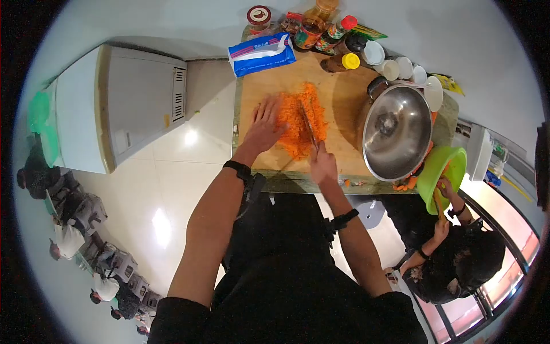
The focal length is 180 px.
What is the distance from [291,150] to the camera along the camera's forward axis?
56.2cm

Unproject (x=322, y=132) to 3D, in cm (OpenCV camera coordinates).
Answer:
(13.3, -11.1, 53.9)

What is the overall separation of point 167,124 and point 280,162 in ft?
2.700

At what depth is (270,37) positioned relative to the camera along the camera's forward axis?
0.368 m

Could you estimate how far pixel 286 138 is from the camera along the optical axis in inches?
20.90

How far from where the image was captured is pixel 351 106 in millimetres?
538

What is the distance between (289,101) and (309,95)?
0.063 meters

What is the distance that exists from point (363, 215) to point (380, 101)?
3.037ft

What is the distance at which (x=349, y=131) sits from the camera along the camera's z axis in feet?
1.905

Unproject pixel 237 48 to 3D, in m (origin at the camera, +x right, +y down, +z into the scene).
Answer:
(-0.114, -0.315, 0.379)

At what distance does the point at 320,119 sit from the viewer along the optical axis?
523mm

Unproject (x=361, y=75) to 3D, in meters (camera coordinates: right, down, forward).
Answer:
(0.270, -0.310, 0.486)

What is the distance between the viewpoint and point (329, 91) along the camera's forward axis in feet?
1.687

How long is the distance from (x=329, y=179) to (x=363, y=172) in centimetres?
28.5

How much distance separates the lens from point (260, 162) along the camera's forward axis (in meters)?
0.596

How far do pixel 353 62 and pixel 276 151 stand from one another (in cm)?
35.4

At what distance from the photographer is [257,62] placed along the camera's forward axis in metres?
0.400

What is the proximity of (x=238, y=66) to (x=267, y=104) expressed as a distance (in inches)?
5.70
